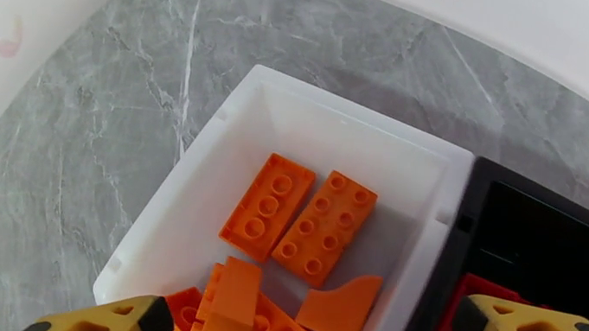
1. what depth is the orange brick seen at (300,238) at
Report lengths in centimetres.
19.8 cm.
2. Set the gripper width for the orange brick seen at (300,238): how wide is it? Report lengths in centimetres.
3.2 cm.
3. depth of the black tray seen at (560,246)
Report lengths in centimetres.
15.0 cm.
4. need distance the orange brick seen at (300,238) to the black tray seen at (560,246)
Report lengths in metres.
0.146 m.
